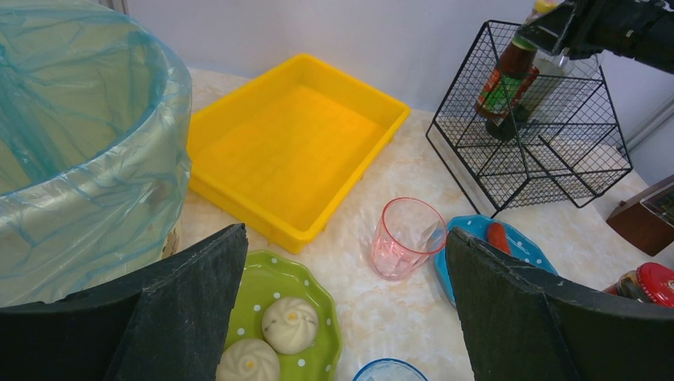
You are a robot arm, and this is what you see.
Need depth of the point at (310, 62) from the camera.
Maybe 0.670 meters.

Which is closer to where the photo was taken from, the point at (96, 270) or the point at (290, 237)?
The point at (96, 270) is in front.

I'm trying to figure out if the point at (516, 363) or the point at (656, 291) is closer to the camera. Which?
The nearer one is the point at (516, 363).

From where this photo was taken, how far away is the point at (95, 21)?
Looks like 0.270 meters.

